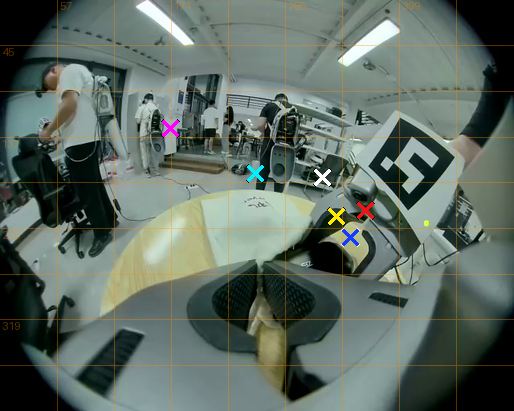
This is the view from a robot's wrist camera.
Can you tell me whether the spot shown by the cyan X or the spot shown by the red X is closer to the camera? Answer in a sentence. Depth-wise, of the spot shown by the cyan X and the spot shown by the red X, the nearer is the spot shown by the red X.
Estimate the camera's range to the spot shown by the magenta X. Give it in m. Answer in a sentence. Relative to the camera, the spot shown by the magenta X sits at a depth of 2.76 m.
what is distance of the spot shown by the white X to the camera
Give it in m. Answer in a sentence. The range from the camera to the spot shown by the white X is 2.29 m.
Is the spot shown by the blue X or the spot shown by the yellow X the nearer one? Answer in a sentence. Of the two, the spot shown by the blue X and the spot shown by the yellow X, the one nearest the camera is the spot shown by the yellow X.
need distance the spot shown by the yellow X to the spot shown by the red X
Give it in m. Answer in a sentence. The vector from the spot shown by the yellow X to the spot shown by the red X has a length of 0.05 m.
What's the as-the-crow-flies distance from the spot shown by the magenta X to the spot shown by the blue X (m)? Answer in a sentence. The spot shown by the magenta X and the spot shown by the blue X sit about 4.39 m from each other.
